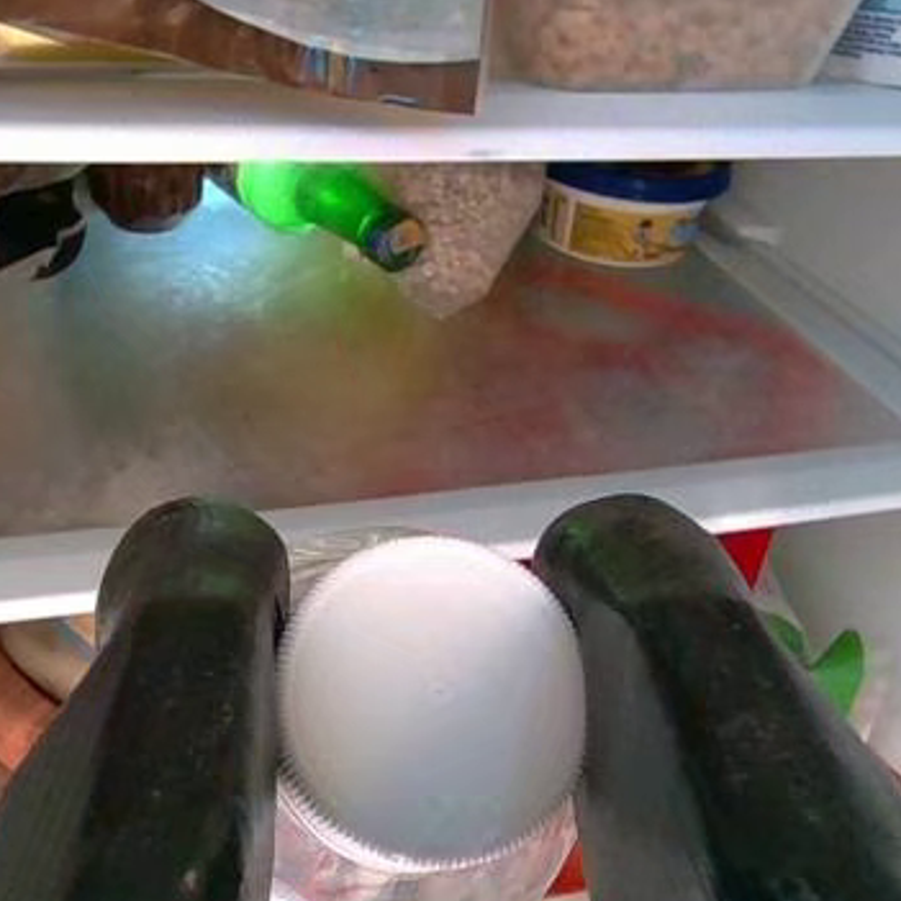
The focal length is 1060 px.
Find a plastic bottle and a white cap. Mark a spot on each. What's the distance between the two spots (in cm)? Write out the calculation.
Plastic bottle: pixel (293, 198), depth ≈ 55.7 cm
White cap: pixel (429, 663), depth ≈ 8.6 cm
Gap across the image ≈ 18.3 cm
Depth gap = 55.7 - 8.6 = 47.1 cm
Total distance = sqrt(gap across the image^2 + depth gap^2) = sqrt(18.3^2 + 47.1^2) = 50.5 cm
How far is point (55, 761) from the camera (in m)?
0.068
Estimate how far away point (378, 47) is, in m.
0.220
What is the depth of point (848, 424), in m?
0.459
